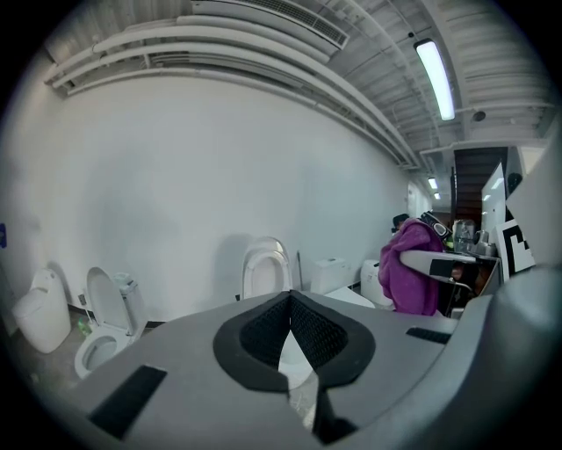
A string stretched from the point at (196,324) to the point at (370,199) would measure 2.58 m.
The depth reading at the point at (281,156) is 1.32 m.
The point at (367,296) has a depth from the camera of 1.82 m.
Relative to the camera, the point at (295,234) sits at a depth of 1.47 m.
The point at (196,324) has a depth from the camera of 0.06 m.
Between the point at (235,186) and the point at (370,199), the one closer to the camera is the point at (235,186).
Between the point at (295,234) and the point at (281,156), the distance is 0.85 m.
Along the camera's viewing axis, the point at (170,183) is 0.90 m out.
